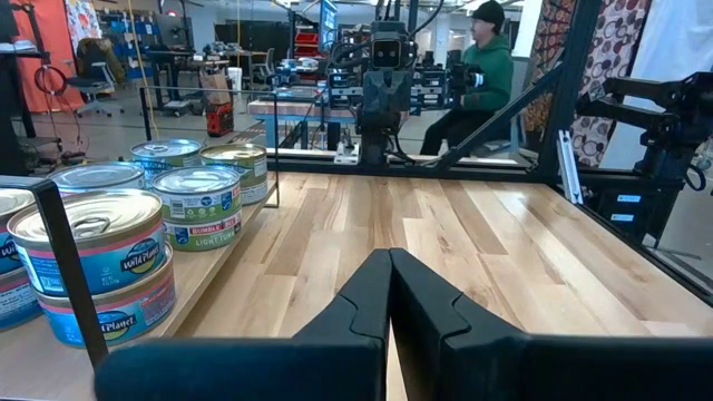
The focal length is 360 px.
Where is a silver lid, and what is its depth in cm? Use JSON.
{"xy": [206, 178], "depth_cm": 37.7}
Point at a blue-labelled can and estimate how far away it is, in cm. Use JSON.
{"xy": [18, 198], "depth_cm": 26.2}
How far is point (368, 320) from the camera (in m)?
0.063
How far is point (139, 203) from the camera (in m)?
0.266
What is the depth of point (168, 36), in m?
3.893
